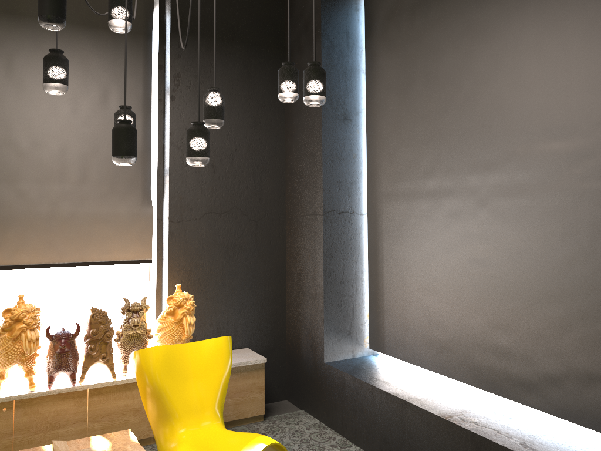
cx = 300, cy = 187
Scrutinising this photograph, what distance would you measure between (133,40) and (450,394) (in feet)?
12.4

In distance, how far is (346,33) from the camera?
178 inches

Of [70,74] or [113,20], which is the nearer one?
[70,74]

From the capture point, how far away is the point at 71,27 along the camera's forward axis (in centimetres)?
431

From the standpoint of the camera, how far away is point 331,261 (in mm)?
4329

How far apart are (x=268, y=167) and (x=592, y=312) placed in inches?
116

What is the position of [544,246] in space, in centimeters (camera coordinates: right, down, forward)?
(140, 34, 298)

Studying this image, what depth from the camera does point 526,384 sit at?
306 cm

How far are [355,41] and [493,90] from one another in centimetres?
160

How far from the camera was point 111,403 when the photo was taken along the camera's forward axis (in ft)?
12.2

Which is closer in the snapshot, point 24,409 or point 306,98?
point 24,409

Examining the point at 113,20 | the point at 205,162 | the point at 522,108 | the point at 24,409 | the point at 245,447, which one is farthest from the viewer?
the point at 205,162

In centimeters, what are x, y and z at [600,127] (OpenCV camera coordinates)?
(156, -31, 270)

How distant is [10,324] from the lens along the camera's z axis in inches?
133

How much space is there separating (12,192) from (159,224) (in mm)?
1169

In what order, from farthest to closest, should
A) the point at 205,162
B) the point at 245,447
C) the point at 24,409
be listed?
the point at 205,162 > the point at 24,409 > the point at 245,447

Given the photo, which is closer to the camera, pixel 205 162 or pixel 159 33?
pixel 159 33

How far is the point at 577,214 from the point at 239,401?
2.89 meters

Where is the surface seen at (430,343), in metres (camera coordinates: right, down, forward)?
(0.95, 1.13, 3.77)

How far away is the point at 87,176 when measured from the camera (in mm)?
4302

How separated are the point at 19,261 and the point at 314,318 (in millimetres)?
2393

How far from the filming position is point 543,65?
9.87 ft

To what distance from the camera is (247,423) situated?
13.9 ft
